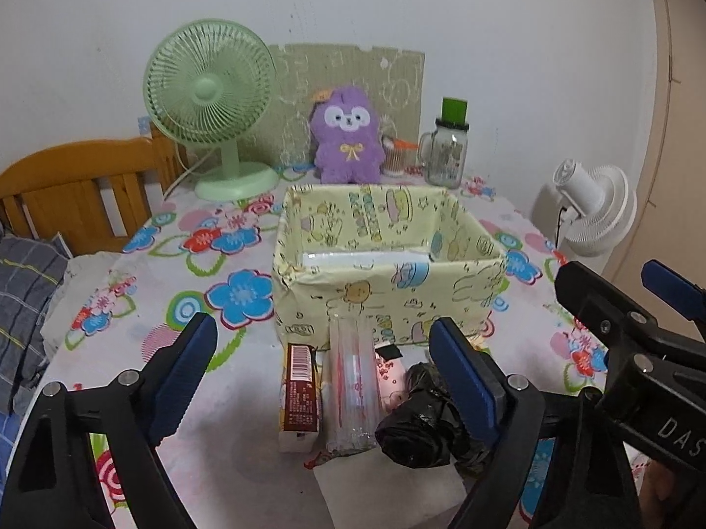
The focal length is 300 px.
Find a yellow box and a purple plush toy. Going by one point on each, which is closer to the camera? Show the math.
Yellow box: pixel (341, 218), depth ≈ 35.1 cm
Purple plush toy: pixel (343, 123), depth ≈ 55.7 cm
Compare the depths: 35.1 < 55.7
Answer: yellow box
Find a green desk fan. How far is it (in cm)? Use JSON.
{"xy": [210, 76], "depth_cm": 37.9}
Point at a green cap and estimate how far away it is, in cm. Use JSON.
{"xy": [452, 112], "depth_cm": 51.6}
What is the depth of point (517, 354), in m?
0.241
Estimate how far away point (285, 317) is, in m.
0.230
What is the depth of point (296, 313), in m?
0.224
